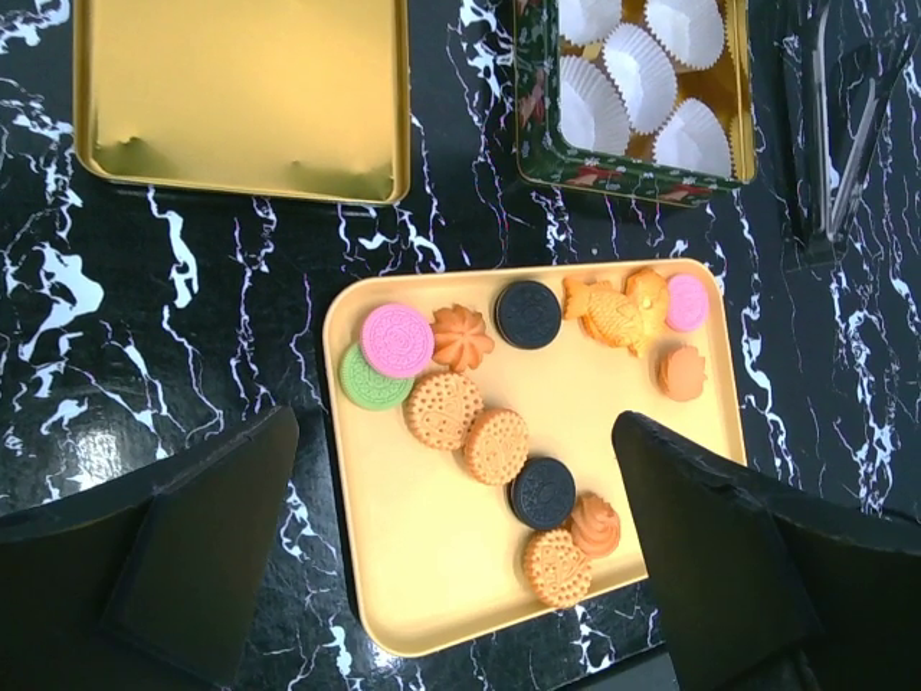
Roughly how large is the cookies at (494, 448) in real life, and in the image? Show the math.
Real size: about 4.7 cm
Edge pixels: (479, 481), (513, 412)
Apparent size = sqrt((513 - 479)^2 + (481 - 412)^2) = 77 px
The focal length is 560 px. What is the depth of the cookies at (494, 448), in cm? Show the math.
Depth = focal length * real size / apparent size = 560 * 4.7 / 77 = 34.2 cm
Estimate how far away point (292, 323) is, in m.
0.32
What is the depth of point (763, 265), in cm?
47.5
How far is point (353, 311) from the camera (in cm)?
33.1
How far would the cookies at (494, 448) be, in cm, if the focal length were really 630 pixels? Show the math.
Depth = focal length * real size / apparent size = 630 * 4.7 / 77 = 38.5 cm
